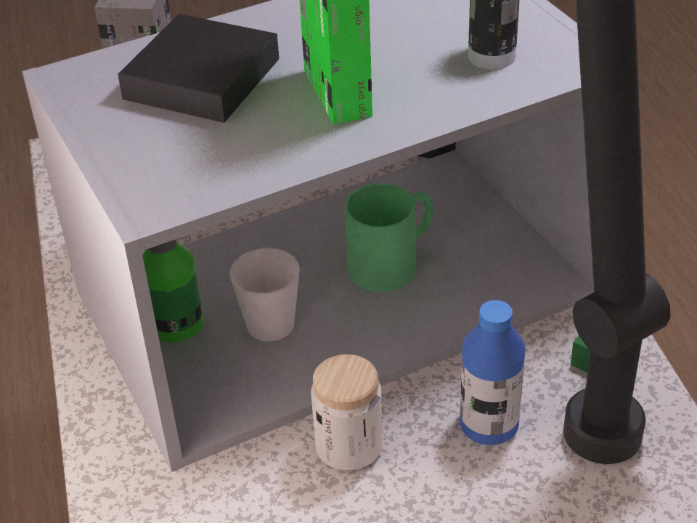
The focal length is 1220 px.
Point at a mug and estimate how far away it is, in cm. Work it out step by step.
Location: (383, 246)
Endpoints: (368, 290), (394, 185)
Apparent size = sqrt((394 - 368)**2 + (290 - 185)**2) = 108 px
True size ~ 12.0 cm
Depth = focal length * true size / apparent size = 1220 * 12.0 / 108 = 135.6 cm
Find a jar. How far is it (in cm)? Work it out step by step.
Location: (347, 412)
Endpoints: (343, 354), (351, 469)
Apparent size = sqrt((351 - 343)**2 + (469 - 354)**2) = 115 px
True size ~ 11.4 cm
Depth = focal length * true size / apparent size = 1220 * 11.4 / 115 = 120.9 cm
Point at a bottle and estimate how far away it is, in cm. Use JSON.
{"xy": [173, 291], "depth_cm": 126.6}
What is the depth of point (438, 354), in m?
1.288
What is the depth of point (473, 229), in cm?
143.6
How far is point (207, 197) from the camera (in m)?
1.045
